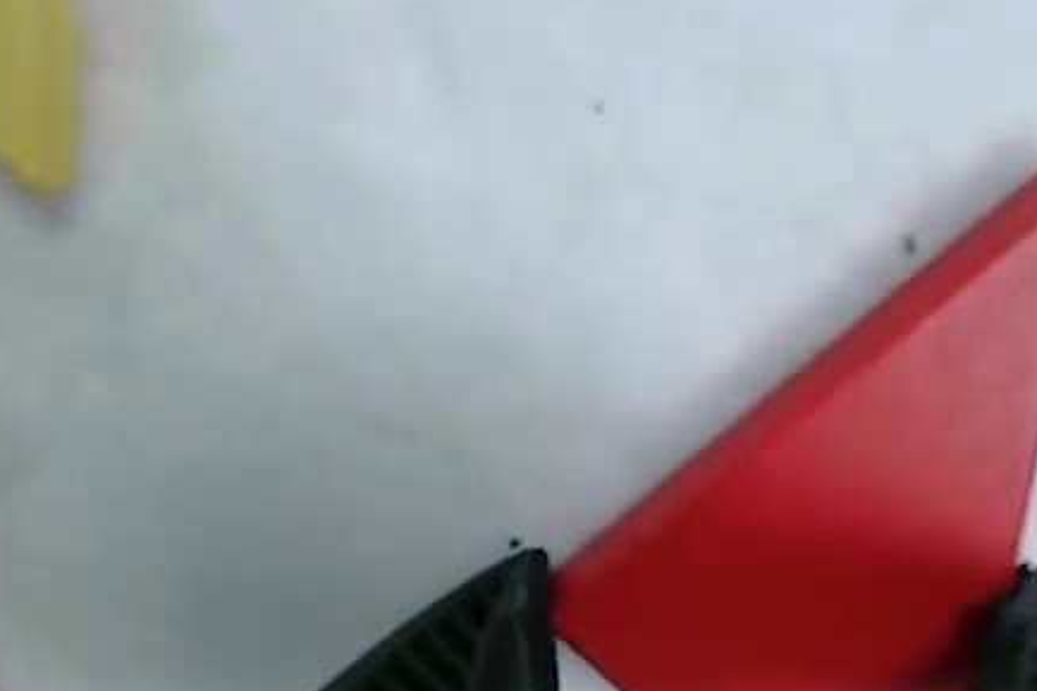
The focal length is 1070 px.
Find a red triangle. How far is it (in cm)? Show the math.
Position in the image: (775, 603)
Edge pixels: (663, 485), (1013, 563)
Size in pixels = sqrt((1013 - 663)^2 + (563 - 485)^2) = 359 px
Physical size: about 3.9 cm
Depth = focal length * physical size / size in pixels = 1070 * 3.9 / 359 = 11.6 cm
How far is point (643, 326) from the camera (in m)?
0.109
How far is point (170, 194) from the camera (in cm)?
10.6
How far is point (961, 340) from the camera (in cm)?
10.6
